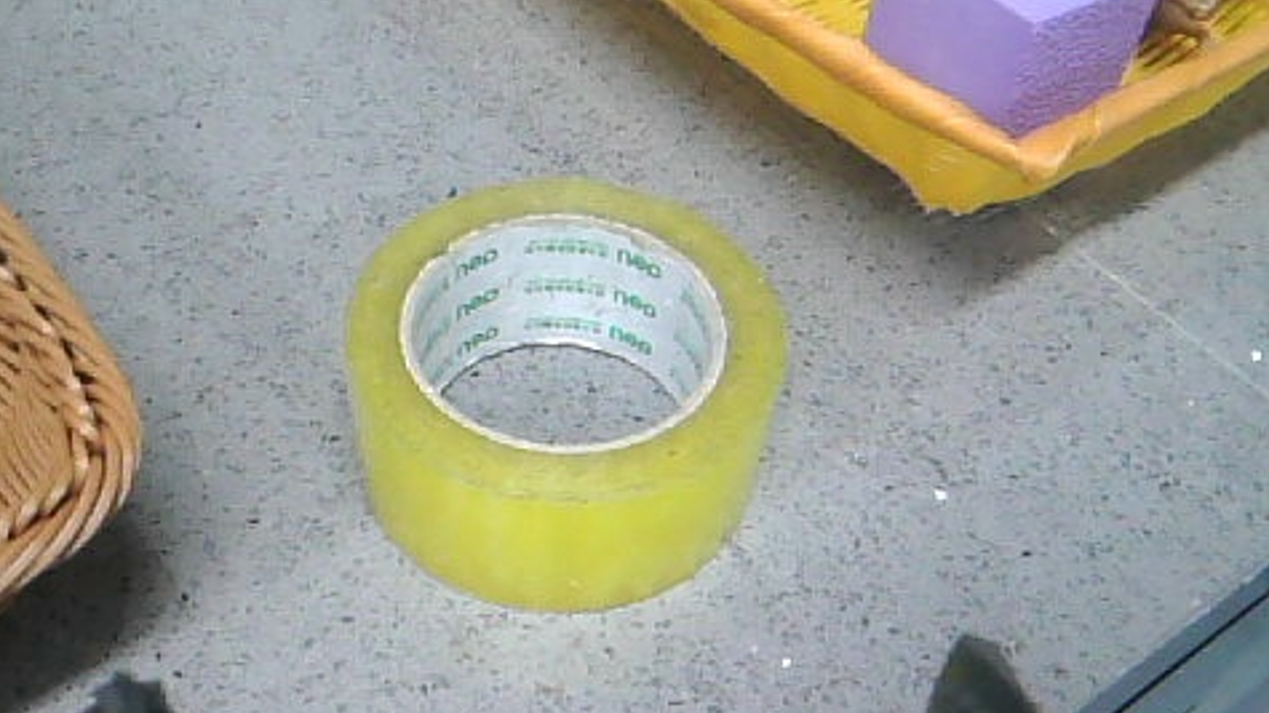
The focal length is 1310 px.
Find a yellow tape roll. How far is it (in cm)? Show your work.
Position in the image: (538, 263)
Edge pixels: (493, 600), (611, 187)
Apparent size = √((611 − 493)² + (600 − 187)²) = 430 px
Physical size ≈ 11.8 cm
Distance = focal length × physical size / apparent size = 1310 × 11.8 / 430 = 35.9 cm
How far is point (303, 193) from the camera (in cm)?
42.4
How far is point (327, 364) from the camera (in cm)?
38.2
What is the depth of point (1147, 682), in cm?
34.6
